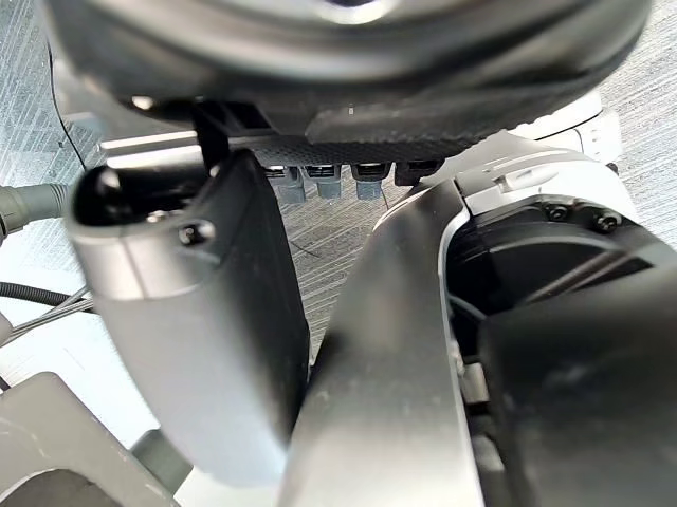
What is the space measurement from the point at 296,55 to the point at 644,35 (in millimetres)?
706

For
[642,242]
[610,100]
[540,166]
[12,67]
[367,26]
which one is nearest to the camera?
[367,26]

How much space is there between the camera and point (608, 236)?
0.104 m

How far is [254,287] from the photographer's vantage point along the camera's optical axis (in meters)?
0.054

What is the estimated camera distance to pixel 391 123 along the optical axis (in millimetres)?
55

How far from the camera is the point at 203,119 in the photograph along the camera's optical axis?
0.179 ft

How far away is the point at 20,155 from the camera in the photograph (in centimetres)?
101.6

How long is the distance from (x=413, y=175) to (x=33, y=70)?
1.275 m

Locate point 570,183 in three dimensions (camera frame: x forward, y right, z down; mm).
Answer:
(138, 97, -33)

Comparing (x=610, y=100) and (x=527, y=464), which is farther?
(x=610, y=100)

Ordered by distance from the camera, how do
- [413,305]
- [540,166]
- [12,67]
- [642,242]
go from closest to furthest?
[413,305] → [642,242] → [540,166] → [12,67]

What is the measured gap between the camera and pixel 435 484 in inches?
1.82

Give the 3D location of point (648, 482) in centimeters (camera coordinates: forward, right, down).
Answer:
(4.5, 4.4, 3.2)

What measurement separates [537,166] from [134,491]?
351 millimetres

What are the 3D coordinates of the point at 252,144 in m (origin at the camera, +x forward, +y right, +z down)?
(0.073, -0.021, -0.026)

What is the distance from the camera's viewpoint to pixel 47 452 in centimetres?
21.7

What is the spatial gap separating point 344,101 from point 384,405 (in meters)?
0.051

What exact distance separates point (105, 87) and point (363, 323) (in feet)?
0.199

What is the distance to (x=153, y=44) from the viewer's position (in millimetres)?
42

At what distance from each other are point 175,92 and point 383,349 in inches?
2.22

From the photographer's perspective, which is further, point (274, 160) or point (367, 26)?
point (274, 160)

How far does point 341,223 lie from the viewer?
791 mm

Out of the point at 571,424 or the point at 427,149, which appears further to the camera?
the point at 427,149
